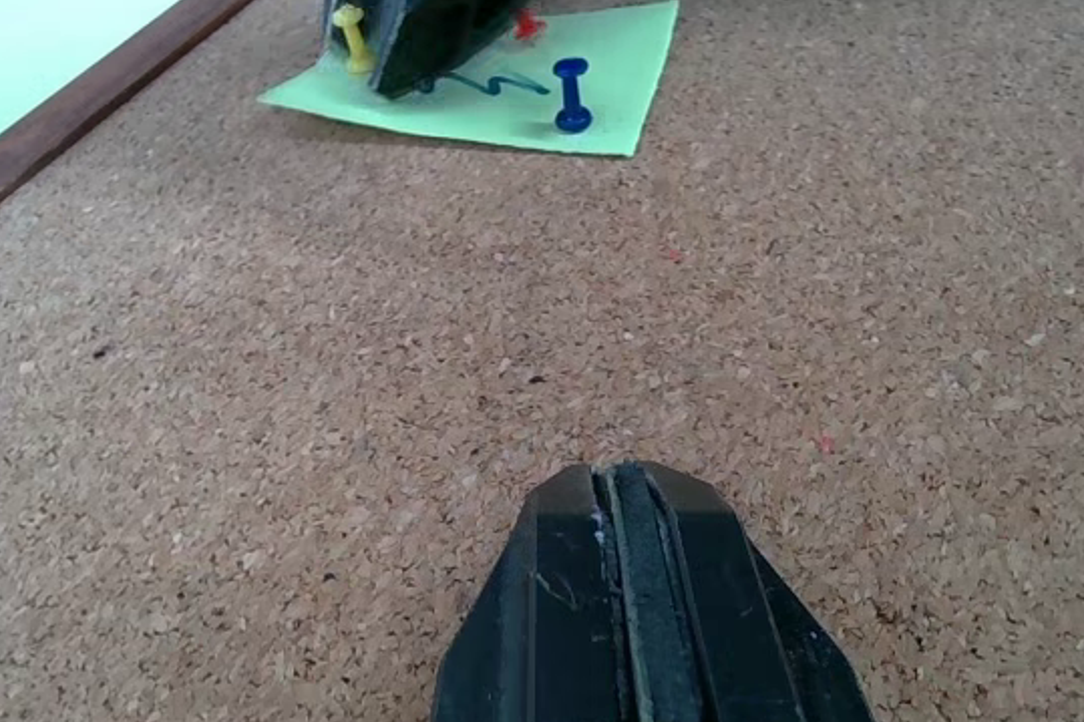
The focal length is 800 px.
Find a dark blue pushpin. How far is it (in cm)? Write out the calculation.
Location: (572, 95)
Edge pixels: (571, 58), (574, 133)
Size in pixels = sqrt((574 - 571)^2 + (133 - 58)^2) = 75 px
Real size ≈ 1.4 cm
Depth = focal length * real size / size in pixels = 800 * 1.4 / 75 = 14.9 cm
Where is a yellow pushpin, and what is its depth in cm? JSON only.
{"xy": [354, 33], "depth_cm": 17.2}
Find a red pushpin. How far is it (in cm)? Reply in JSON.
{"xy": [529, 29], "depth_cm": 18.1}
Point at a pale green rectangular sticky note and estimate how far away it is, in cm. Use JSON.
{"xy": [485, 83], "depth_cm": 17.2}
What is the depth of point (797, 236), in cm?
13.5
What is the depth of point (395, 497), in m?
0.11
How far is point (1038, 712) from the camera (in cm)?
8.7
